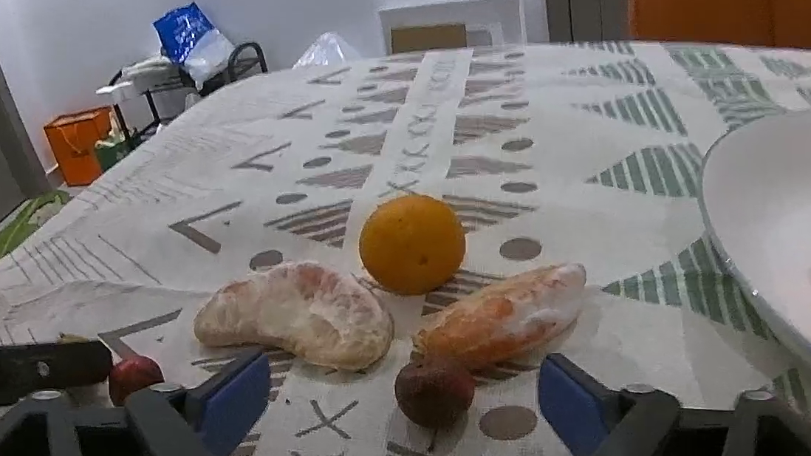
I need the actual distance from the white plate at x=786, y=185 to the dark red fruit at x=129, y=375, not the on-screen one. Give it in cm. 30.7 centimeters
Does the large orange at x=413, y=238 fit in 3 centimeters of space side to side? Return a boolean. False
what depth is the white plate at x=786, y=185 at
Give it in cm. 22.2 centimeters
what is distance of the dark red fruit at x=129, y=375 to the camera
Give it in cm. 19.4 centimeters
